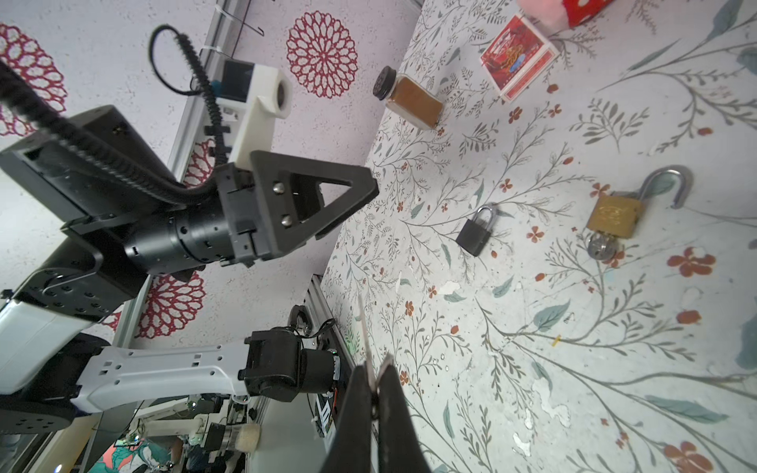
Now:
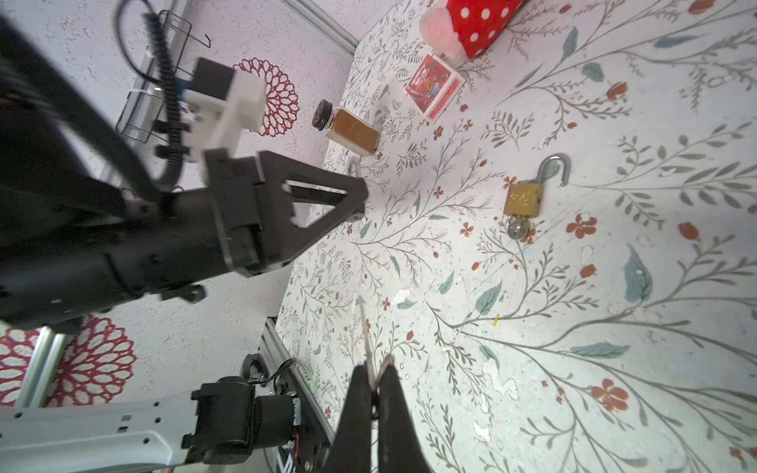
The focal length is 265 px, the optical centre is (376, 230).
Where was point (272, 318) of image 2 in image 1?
[318, 276]
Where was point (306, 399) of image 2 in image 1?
[346, 359]
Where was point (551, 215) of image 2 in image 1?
[649, 241]
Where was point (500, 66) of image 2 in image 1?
[612, 39]
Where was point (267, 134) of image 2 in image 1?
[324, 95]
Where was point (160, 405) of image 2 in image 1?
[221, 348]
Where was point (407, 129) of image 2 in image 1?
[477, 105]
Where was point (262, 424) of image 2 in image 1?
[306, 373]
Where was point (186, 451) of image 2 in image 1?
[242, 382]
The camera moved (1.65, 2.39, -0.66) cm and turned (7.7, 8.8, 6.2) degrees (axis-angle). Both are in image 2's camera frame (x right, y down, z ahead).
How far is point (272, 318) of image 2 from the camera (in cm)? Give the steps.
Same point in image 1: (318, 276)
Lens distortion: small
Without the rotation = (318, 276) rotated by (-7.7, -8.8, -6.2) degrees = (278, 326)
Shift in y = 326 - 318 = 8 px, too small to triangulate
Depth: about 69.1 cm
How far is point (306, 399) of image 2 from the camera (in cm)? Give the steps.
Same point in image 1: (346, 359)
Lens distortion: small, but non-square pixels can throw off triangulation
Depth: about 40.0 cm
